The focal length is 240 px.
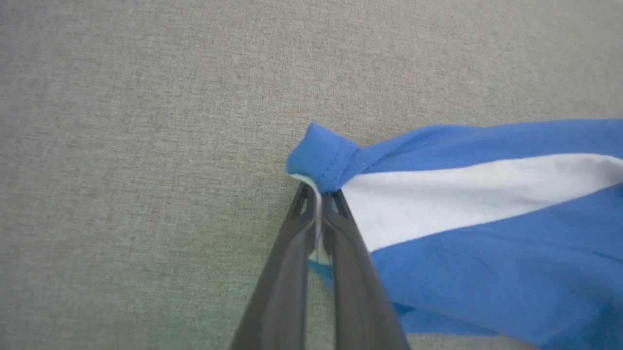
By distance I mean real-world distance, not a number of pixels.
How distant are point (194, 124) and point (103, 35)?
0.084 meters

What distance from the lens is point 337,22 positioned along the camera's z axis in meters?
0.161

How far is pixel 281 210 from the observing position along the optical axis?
11.8 cm

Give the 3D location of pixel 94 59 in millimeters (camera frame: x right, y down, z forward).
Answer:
(-123, -60, 130)

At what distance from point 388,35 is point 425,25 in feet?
0.117

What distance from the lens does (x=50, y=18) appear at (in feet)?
0.443

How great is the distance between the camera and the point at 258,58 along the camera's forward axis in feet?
0.471

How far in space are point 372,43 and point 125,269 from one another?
0.617 feet

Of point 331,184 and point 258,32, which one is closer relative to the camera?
point 331,184

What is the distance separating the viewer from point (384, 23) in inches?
6.61

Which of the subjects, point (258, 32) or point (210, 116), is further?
point (258, 32)

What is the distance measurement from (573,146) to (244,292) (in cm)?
19.2

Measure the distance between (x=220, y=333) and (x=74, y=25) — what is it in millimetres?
193

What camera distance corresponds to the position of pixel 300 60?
5.79 inches

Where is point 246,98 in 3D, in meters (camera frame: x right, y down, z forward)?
(-0.036, -0.038, 0.134)

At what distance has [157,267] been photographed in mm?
104

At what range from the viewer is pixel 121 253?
0.104 m

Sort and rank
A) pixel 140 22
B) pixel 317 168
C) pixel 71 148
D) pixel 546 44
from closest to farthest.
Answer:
pixel 317 168
pixel 71 148
pixel 140 22
pixel 546 44

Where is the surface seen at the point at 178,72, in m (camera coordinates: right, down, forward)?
(-0.075, -0.053, 0.134)

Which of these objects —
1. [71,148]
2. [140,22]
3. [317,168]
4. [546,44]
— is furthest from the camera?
[546,44]

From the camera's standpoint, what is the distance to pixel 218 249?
110 mm

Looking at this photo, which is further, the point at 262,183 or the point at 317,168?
the point at 262,183

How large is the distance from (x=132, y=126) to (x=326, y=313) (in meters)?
0.135
